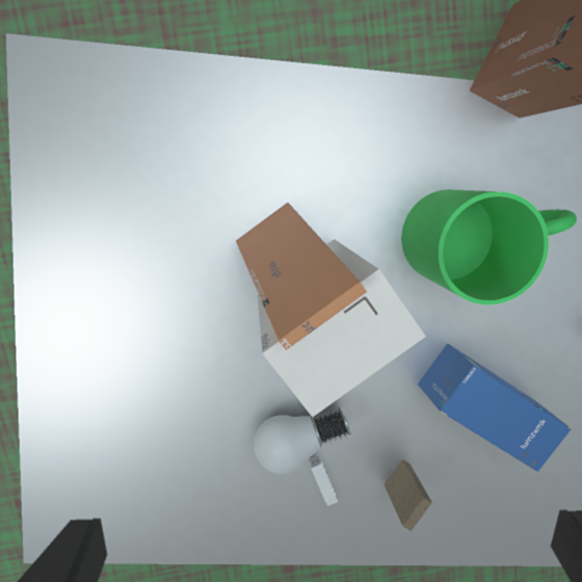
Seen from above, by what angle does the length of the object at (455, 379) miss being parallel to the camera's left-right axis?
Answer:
33 deg.
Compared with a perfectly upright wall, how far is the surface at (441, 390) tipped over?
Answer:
0 deg.
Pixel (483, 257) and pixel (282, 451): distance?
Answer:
22 cm.
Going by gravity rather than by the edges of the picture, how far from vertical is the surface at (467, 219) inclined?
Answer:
90 deg.
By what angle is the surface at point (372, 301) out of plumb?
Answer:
90 deg.
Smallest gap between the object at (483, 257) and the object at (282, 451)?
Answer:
12 cm.
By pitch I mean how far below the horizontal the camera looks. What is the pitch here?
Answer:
77 deg.
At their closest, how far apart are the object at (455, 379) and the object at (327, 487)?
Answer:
10 cm.
